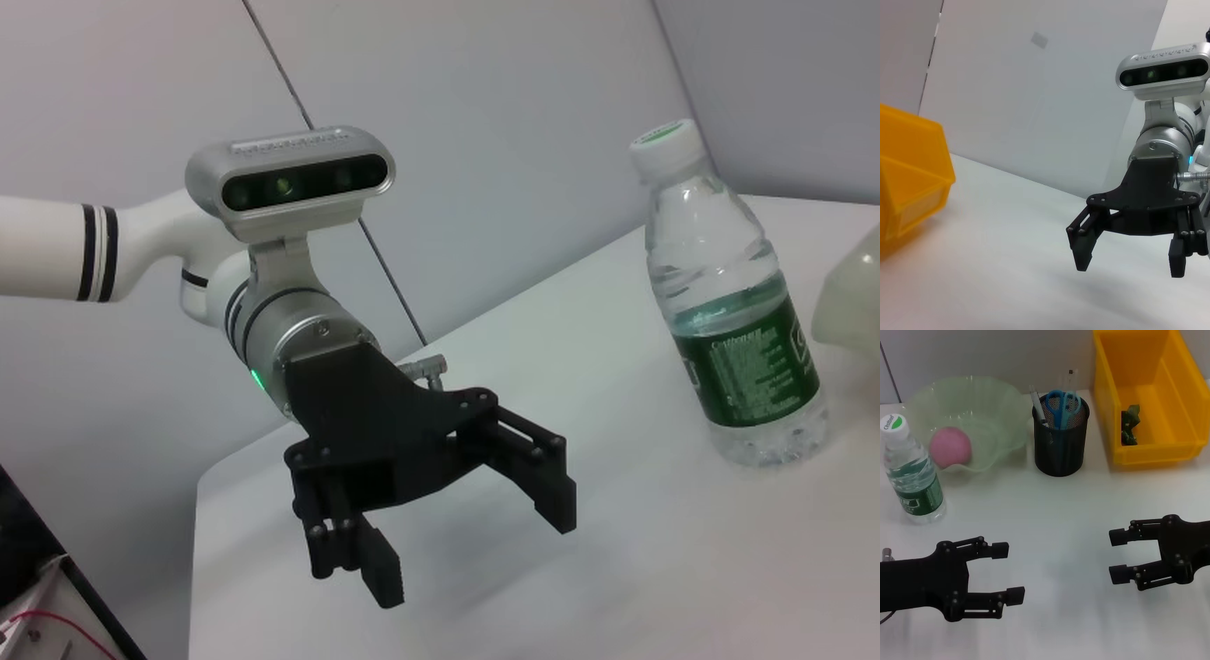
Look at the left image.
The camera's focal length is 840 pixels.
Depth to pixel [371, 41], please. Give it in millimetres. 823
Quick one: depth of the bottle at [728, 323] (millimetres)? 402
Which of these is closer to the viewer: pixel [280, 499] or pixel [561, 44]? pixel [280, 499]
